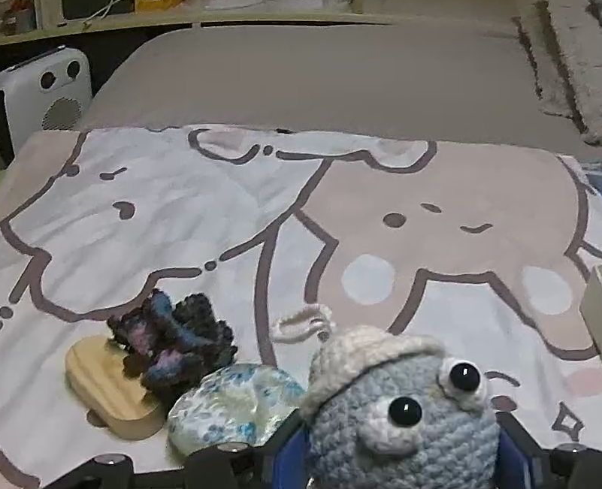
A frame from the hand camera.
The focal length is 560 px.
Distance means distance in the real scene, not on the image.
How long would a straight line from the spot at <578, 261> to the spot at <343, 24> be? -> About 0.792 m
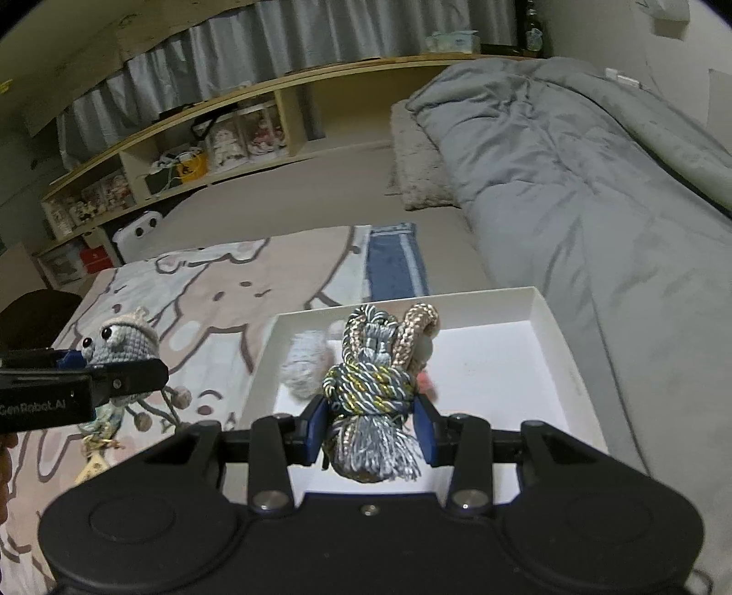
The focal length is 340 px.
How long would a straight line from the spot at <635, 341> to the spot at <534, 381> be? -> About 0.122 m
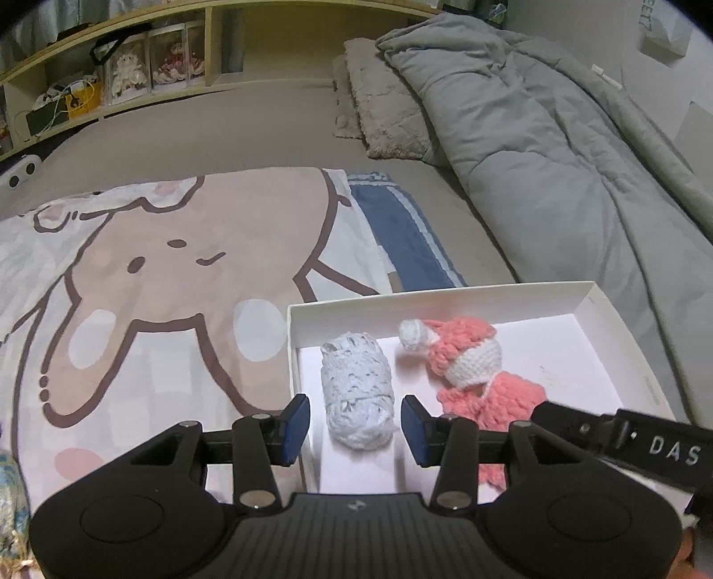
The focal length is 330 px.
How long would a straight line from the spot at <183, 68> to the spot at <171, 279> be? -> About 0.820 m
